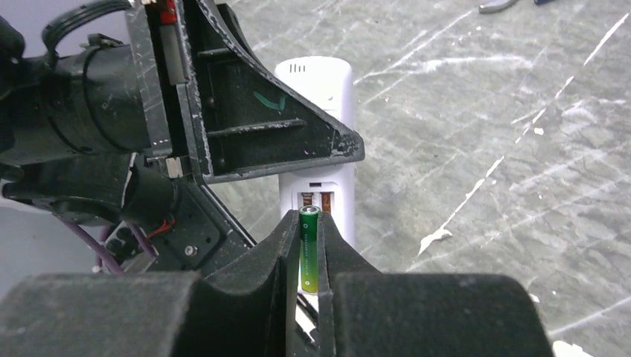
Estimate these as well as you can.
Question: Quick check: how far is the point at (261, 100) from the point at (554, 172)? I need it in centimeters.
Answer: ~25.4 cm

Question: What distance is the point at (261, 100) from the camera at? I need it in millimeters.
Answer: 165 mm.

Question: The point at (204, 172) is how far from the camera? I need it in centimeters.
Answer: The camera is 15.5 cm from the point at (204, 172).

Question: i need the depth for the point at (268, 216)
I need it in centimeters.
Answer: 34.3 cm, roughly.

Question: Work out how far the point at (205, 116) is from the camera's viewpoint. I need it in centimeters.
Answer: Approximately 15.3 cm.

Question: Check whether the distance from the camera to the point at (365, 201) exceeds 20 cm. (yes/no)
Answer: yes

